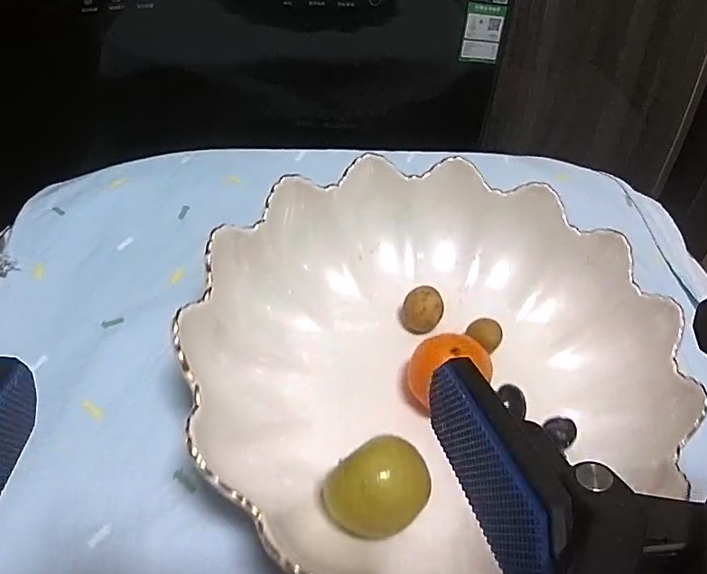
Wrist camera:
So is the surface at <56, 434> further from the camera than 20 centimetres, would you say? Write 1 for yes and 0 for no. 1
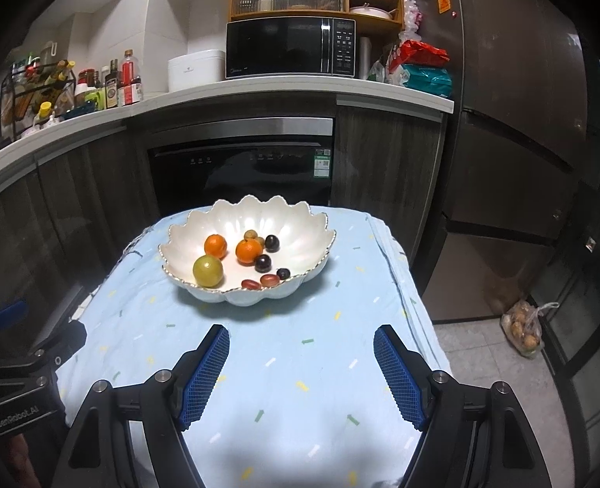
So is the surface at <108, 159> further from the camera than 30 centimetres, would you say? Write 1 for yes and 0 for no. 1
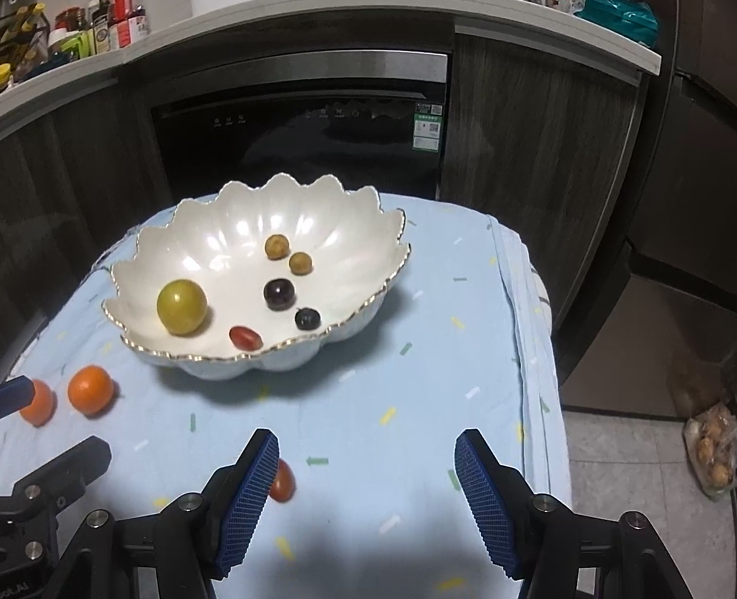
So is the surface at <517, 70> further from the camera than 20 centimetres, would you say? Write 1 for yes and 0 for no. 1
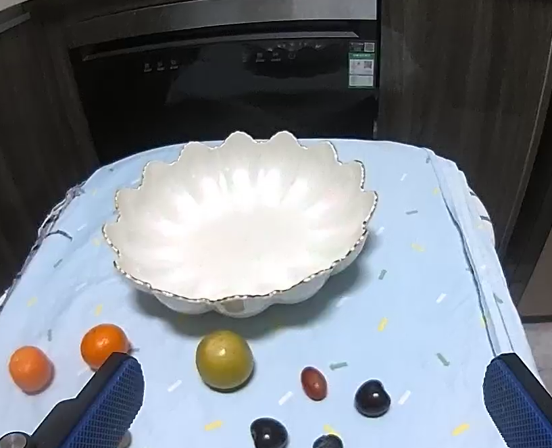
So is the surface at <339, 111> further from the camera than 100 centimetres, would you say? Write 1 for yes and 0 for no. 0
